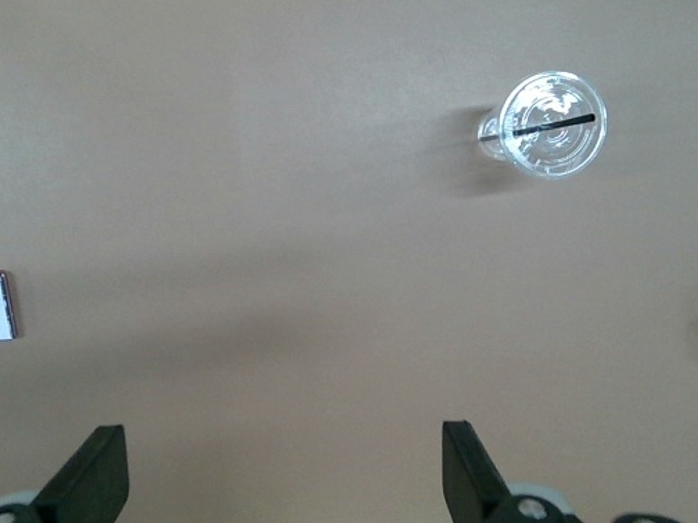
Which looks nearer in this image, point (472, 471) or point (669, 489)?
point (472, 471)

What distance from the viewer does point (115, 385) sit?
26.33 inches

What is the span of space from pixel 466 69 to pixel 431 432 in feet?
1.455

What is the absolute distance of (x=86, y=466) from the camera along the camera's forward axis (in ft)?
0.406

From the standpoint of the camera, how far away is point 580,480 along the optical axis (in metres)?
0.707

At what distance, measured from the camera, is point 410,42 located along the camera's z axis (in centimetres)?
60.5

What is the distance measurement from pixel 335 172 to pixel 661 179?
382mm

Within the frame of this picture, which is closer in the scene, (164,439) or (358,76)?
(358,76)

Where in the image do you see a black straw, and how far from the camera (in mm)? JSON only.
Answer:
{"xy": [551, 126], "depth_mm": 488}

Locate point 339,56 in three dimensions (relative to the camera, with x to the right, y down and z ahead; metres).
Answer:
(-0.010, -0.237, 0.605)

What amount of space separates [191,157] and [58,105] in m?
0.169

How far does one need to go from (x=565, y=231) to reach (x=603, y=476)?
321 millimetres

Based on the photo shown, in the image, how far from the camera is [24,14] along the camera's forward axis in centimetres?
58.6

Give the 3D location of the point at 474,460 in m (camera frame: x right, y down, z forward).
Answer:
(0.029, 0.046, 0.128)

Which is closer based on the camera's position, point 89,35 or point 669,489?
point 89,35

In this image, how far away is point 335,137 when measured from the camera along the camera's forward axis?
622 millimetres

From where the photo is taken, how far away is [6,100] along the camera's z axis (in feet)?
1.976

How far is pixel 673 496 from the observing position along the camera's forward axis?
2.342 feet
